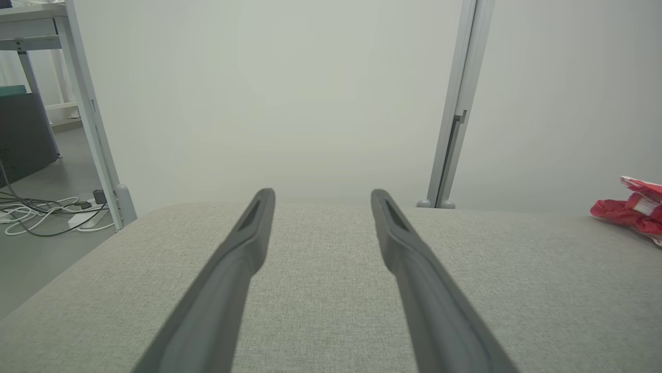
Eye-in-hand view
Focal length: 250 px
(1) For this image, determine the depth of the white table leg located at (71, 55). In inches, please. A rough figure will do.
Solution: It's about 27 in away.
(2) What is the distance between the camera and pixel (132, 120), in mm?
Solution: Roughly 718 mm from the viewpoint.
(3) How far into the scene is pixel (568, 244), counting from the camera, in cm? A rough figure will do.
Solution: It's about 35 cm away.
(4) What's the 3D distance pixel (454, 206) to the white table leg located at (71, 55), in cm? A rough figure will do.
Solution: That's roughly 118 cm.
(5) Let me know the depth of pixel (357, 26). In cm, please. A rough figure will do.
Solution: Roughly 60 cm from the viewpoint.
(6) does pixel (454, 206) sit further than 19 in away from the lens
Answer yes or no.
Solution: Yes
